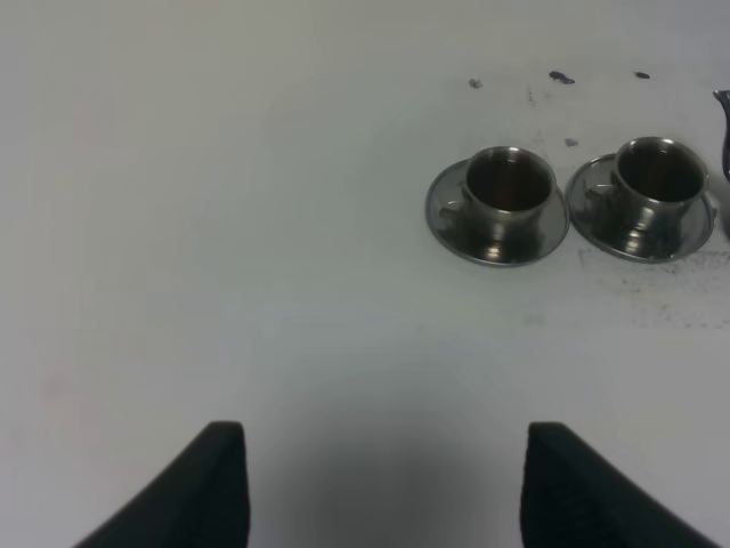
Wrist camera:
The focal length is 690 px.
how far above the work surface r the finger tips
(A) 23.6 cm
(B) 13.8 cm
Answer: (A)
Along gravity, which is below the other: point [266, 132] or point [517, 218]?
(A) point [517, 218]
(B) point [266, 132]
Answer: (B)
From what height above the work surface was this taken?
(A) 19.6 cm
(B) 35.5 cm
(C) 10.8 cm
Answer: (B)
